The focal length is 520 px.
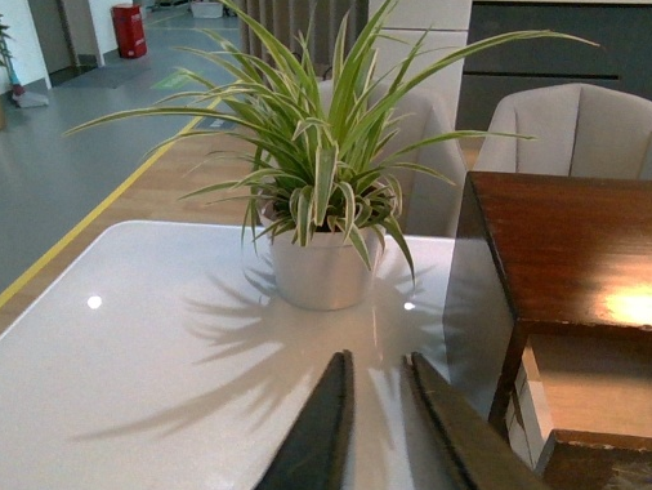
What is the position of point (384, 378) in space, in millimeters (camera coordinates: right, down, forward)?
(68, 154, 590)

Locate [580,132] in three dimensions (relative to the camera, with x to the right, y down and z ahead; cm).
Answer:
(56.5, -25.0, 114.3)

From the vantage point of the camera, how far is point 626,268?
401mm

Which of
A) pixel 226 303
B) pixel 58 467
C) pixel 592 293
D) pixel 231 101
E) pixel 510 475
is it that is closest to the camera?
pixel 510 475

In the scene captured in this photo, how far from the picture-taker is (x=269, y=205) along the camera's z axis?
66.0cm

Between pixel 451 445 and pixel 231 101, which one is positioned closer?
pixel 451 445

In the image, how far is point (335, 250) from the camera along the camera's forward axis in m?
0.630

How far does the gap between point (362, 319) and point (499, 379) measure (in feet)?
1.035

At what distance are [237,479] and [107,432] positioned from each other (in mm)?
152

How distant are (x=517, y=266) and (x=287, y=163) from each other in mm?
310

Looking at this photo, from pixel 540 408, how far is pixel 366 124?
1.262 ft

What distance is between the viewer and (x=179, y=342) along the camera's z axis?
2.103 feet

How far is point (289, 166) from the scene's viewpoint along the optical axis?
616mm

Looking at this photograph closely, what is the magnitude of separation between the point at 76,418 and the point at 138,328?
0.491ft

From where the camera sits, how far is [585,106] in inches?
44.77

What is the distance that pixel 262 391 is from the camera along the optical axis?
57.1 centimetres

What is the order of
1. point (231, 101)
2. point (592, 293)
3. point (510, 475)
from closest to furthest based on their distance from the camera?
point (510, 475)
point (592, 293)
point (231, 101)

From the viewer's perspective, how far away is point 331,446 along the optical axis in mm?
71

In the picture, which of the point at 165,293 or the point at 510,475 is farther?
the point at 165,293

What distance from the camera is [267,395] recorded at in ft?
1.854

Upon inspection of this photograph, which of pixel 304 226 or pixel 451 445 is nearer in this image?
pixel 451 445

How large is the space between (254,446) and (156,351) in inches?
7.69

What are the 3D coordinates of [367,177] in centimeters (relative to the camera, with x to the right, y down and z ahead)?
(5.1, -8.2, 62.7)
